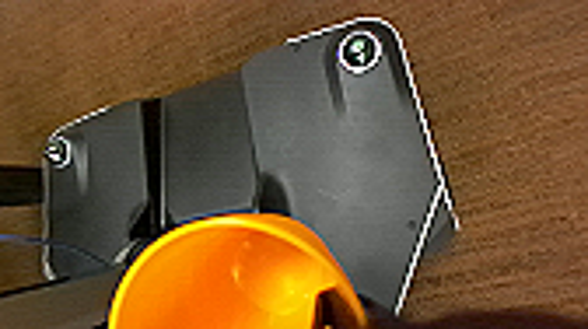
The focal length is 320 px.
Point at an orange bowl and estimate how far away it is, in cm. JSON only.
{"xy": [236, 274], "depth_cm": 17.0}
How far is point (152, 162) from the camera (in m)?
0.53
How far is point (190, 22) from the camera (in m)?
0.76
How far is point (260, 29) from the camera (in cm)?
67.8
